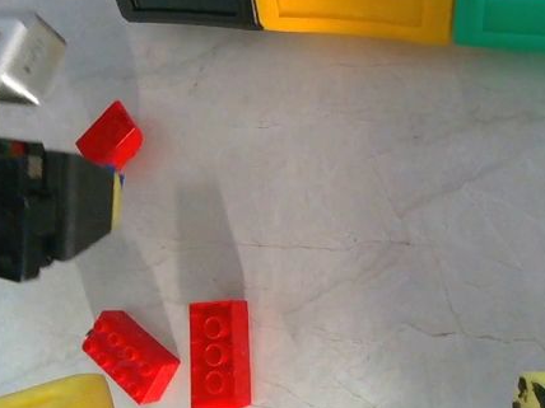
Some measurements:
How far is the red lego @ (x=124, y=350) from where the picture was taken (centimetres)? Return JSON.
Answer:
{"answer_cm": 32.4}
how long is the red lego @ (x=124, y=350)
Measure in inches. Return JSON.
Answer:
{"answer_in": 2.5}
